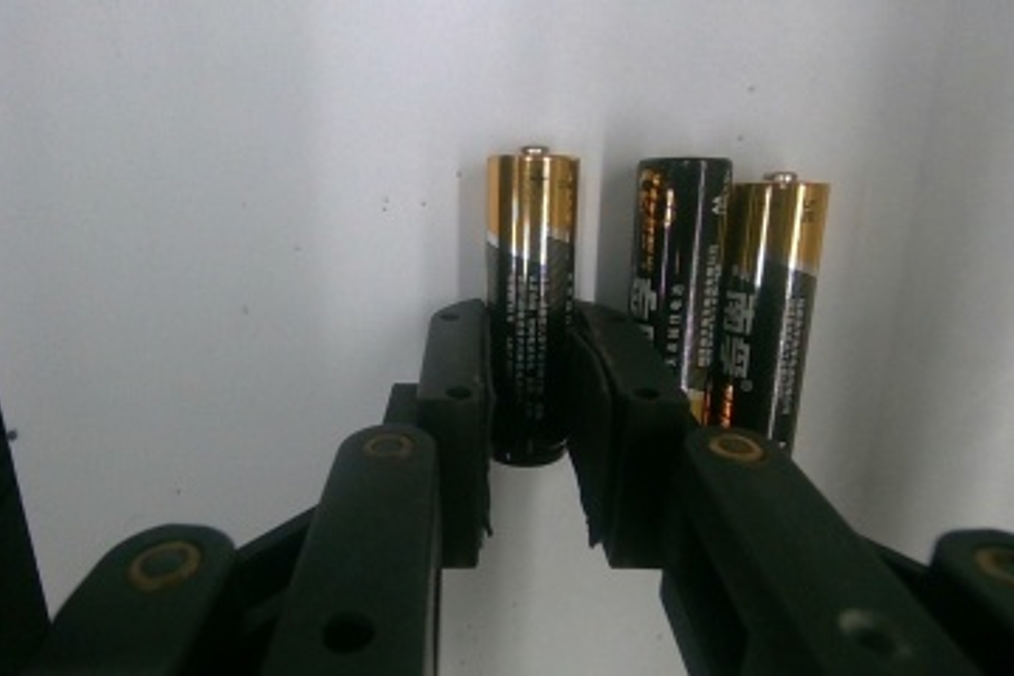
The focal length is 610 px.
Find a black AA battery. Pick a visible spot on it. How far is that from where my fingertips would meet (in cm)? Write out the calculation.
Where the fingertips would meet: at (526, 373), depth: about 11.2 cm
Black AA battery: at (683, 184), depth: about 9.0 cm
Forward = object depth - fingertip depth = 9.0 - 11.2 = -2.2 cm
Right of the fingertips: about 2.1 cm
Down from the fingertips: about -2.9 cm
Total distance = sqrt(forward^2 + right^2 + down^2) = sqrt((-2.2)^2 + 2.1^2 + (-2.9)^2) = 4.2 cm
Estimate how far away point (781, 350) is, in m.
0.096
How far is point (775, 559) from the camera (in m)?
0.054
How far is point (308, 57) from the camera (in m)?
0.096
